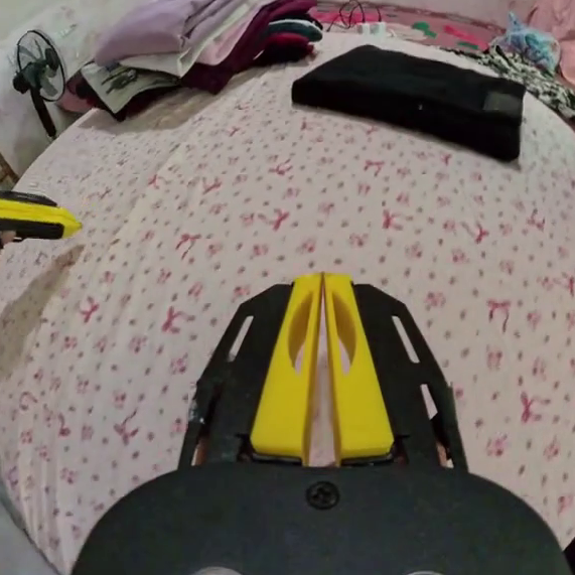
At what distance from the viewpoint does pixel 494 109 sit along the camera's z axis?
25.3 cm

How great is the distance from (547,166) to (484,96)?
5.30 inches

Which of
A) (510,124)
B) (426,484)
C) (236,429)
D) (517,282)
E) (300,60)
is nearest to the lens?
(426,484)

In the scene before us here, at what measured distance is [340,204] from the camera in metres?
0.266

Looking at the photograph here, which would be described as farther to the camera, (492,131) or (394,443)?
(492,131)

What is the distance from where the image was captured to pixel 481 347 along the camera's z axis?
17.8 cm

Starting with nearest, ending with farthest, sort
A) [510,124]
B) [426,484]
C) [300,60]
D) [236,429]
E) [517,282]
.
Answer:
[426,484], [236,429], [517,282], [510,124], [300,60]

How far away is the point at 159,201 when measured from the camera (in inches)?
12.23

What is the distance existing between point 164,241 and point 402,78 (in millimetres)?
391

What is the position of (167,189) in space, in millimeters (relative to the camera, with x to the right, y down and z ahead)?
(-150, -119, 322)

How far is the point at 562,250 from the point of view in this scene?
199mm

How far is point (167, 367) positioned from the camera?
0.203 metres

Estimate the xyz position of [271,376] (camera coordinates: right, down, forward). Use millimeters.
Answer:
(-5, 25, 77)

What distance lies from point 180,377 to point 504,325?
25.5cm

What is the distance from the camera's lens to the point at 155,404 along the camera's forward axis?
19.1cm

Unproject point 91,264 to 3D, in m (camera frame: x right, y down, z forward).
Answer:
(-0.220, -0.024, 0.275)

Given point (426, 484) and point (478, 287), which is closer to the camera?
point (426, 484)

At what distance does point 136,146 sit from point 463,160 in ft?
1.627

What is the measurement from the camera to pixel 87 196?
0.358m

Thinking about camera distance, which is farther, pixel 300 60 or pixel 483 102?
pixel 300 60

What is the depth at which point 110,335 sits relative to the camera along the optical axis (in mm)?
227

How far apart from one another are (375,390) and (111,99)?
2.196 ft

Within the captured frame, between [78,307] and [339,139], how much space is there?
35.7 cm
